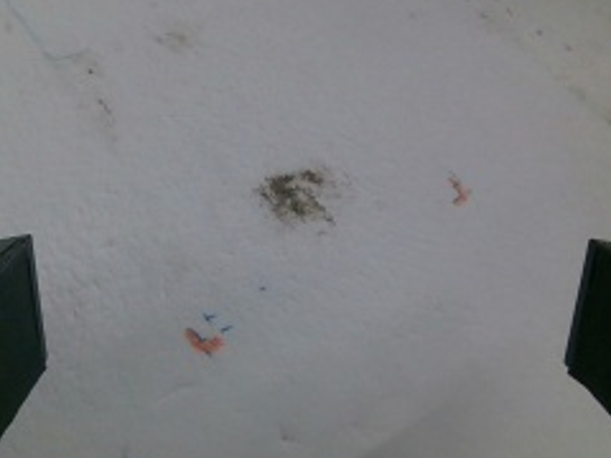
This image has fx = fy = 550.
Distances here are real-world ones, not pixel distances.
Now find how far the point at column 36, row 41 is from the point at column 42, row 344.
12.2 centimeters
which of the point at column 423, row 245 and the point at column 294, row 382 does the camera see from farther away
the point at column 423, row 245
Compute the depth of the point at column 42, row 344 in camera coordinates.
9.1 centimeters
In this picture, how far from the camera is the point at column 202, row 354?
13.1 centimeters
